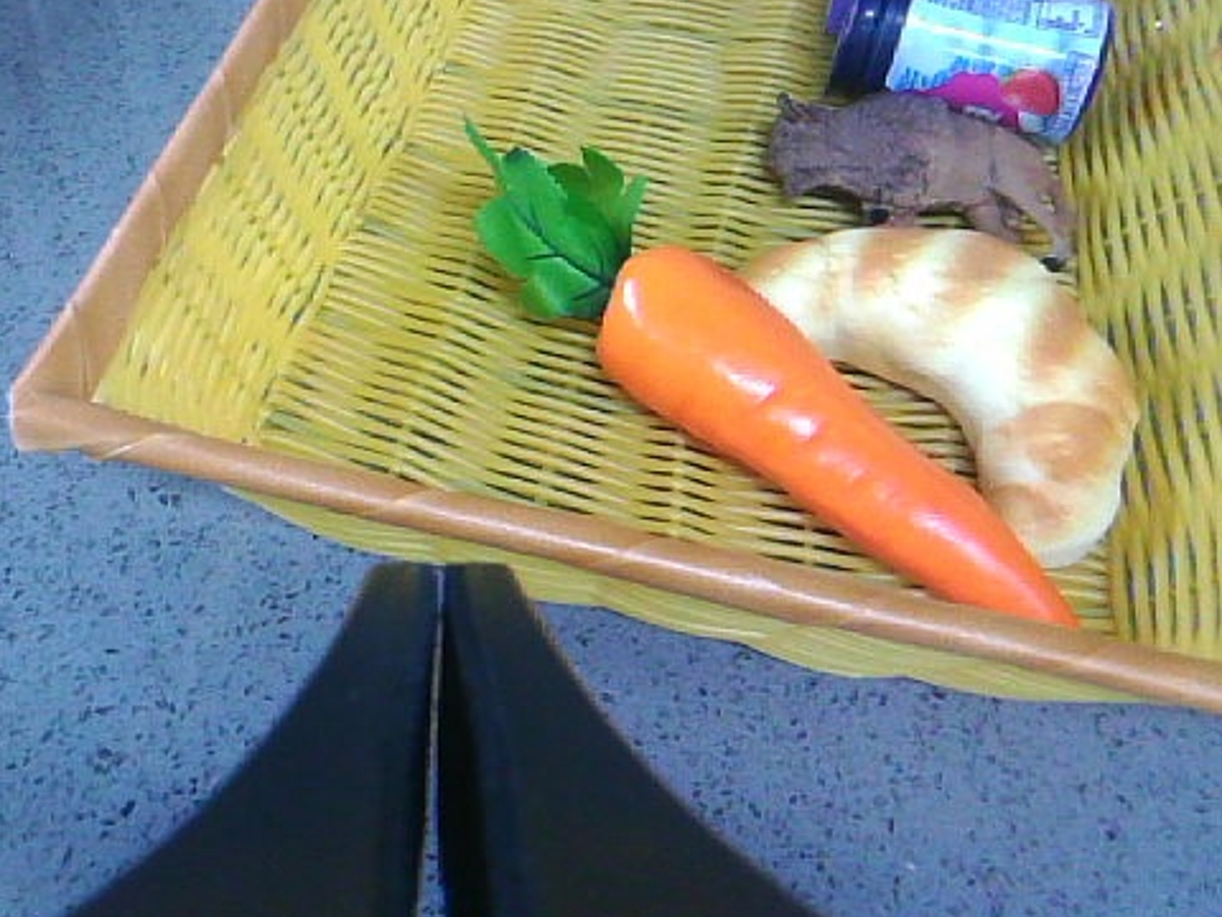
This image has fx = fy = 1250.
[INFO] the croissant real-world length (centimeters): 9.3
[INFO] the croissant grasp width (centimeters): 4.7
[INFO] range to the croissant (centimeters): 31.8
